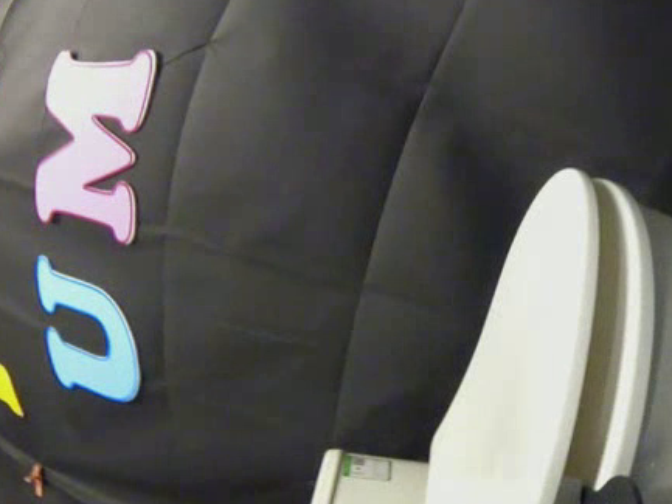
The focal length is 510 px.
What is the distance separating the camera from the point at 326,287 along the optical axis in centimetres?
79.7

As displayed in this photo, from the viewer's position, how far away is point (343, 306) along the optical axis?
800mm

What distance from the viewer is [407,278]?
0.756 meters

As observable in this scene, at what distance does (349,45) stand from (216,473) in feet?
3.193

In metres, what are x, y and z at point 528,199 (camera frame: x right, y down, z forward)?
(0.260, -0.087, 0.665)

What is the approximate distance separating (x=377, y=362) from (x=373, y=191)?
314mm

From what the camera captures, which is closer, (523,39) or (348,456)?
(348,456)

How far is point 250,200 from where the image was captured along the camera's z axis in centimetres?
78.8

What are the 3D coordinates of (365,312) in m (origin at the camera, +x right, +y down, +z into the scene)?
(0.045, 0.106, 0.794)

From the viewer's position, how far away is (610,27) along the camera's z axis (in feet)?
1.826

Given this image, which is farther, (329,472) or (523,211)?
(523,211)

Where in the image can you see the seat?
[621,340]

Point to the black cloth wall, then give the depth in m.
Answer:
[391,123], 0.689 m

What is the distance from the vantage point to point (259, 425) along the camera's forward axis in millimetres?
940

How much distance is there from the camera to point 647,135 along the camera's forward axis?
0.585 m

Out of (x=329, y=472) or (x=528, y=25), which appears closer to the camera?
(x=329, y=472)

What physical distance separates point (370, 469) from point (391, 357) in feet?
1.210

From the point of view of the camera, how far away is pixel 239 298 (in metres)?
0.851

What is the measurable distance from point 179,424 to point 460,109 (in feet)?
2.854
